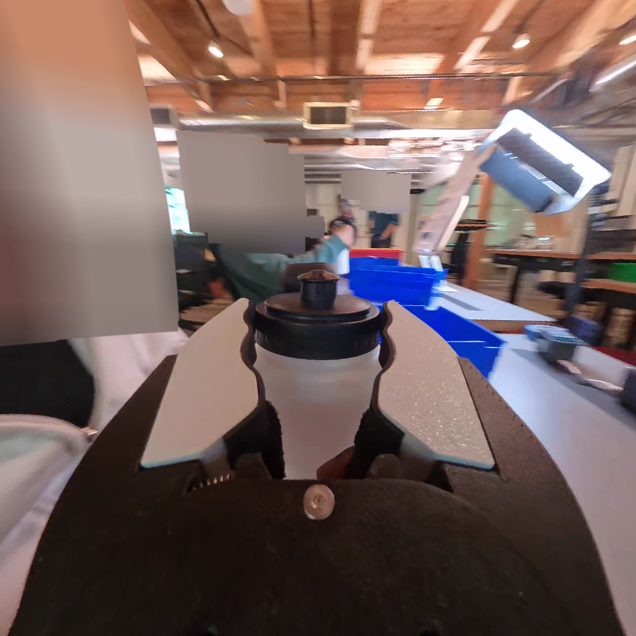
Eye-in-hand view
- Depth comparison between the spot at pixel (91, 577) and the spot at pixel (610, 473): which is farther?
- The spot at pixel (610, 473)
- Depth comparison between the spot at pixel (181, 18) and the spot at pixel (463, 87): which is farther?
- The spot at pixel (463, 87)
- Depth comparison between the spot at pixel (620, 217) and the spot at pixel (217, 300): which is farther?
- The spot at pixel (217, 300)
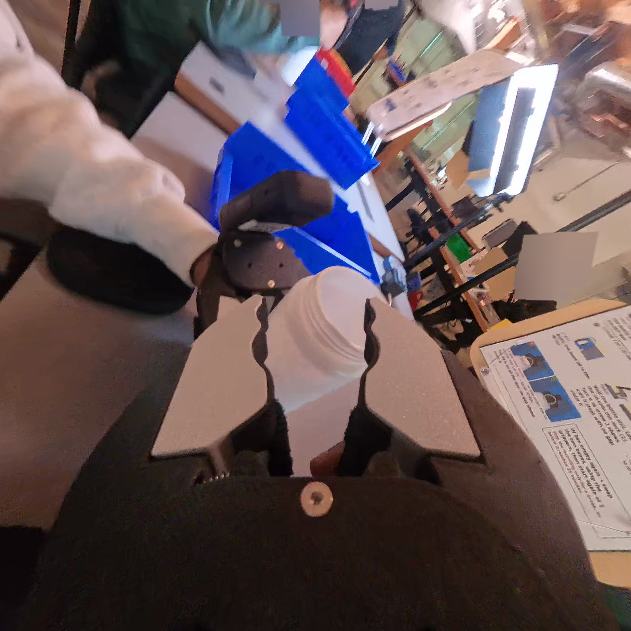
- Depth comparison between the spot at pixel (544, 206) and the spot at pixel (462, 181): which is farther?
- The spot at pixel (544, 206)
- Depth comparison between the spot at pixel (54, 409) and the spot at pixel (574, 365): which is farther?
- The spot at pixel (574, 365)
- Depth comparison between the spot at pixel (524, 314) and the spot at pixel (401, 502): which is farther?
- The spot at pixel (524, 314)
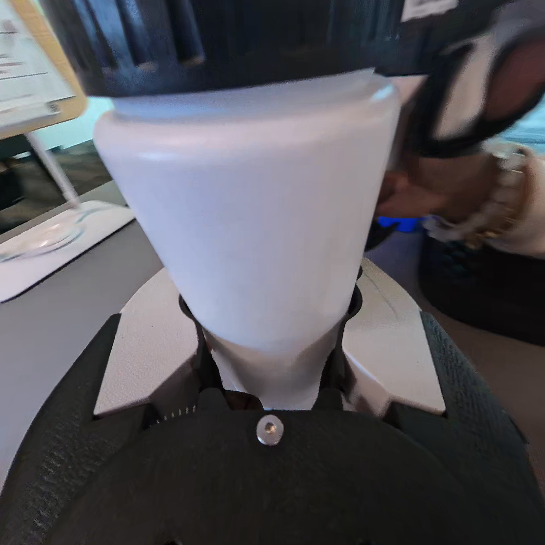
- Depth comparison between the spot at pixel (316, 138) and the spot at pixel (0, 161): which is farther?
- The spot at pixel (0, 161)
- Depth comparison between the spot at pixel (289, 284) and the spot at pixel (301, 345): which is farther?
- The spot at pixel (301, 345)
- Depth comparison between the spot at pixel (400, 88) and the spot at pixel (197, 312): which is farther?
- The spot at pixel (400, 88)
